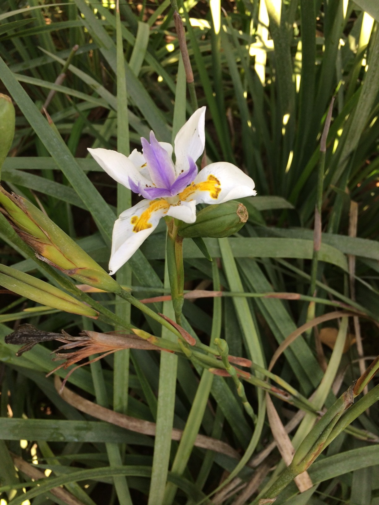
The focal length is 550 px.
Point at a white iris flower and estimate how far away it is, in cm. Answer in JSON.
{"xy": [167, 184], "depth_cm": 23.6}
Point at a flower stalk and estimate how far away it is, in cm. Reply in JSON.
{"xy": [176, 267], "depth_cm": 22.3}
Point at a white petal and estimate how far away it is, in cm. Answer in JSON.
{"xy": [134, 230], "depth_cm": 22.7}
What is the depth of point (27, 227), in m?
0.196
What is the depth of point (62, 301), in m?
0.224
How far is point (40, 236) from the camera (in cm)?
20.0
